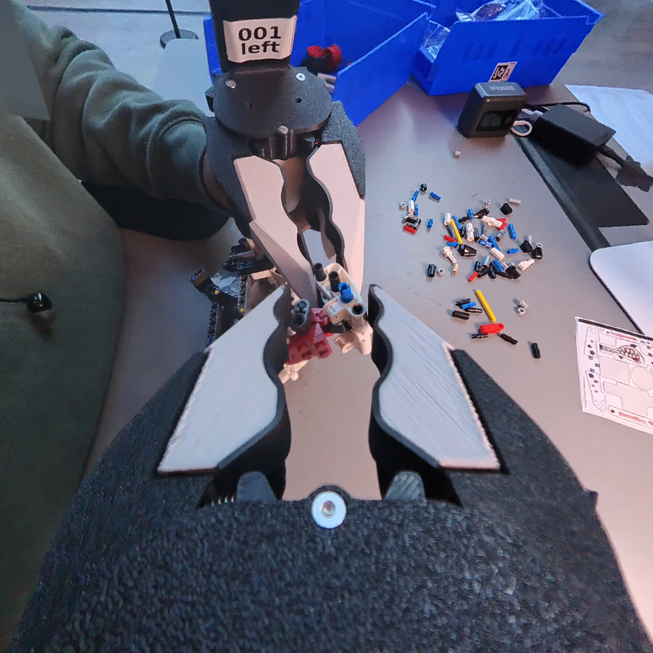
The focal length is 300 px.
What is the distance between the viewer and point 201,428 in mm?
71

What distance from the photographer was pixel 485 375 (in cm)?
8.5

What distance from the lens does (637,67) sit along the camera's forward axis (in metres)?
2.135

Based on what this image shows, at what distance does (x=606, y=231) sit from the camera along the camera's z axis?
383 millimetres

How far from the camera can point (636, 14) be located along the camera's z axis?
265.5 cm

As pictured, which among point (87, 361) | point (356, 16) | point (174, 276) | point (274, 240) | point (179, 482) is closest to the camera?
point (179, 482)

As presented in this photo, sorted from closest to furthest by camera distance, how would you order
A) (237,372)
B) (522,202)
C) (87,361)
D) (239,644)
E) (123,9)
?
1. (239,644)
2. (237,372)
3. (87,361)
4. (522,202)
5. (123,9)

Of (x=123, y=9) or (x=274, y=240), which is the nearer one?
(x=274, y=240)

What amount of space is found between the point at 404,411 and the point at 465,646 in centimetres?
4.1

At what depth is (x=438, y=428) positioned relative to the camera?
0.231 ft

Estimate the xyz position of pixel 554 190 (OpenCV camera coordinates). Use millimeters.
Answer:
(331, -197, 417)

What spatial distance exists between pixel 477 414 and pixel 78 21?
331.5 centimetres

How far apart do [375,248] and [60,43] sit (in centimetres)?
35.7

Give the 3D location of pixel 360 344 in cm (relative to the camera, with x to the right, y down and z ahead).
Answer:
(1.7, 0.8, 14.5)

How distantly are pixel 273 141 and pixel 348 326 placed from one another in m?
0.127

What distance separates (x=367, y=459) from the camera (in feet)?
0.823

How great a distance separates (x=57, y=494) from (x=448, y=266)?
1.313ft

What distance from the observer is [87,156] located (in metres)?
0.298

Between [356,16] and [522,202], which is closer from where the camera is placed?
[522,202]

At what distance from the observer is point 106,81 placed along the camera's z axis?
270 mm

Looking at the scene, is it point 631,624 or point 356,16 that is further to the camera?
point 356,16

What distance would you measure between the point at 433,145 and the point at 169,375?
0.482m

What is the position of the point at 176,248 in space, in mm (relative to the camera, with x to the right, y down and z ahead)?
(-170, -89, 340)
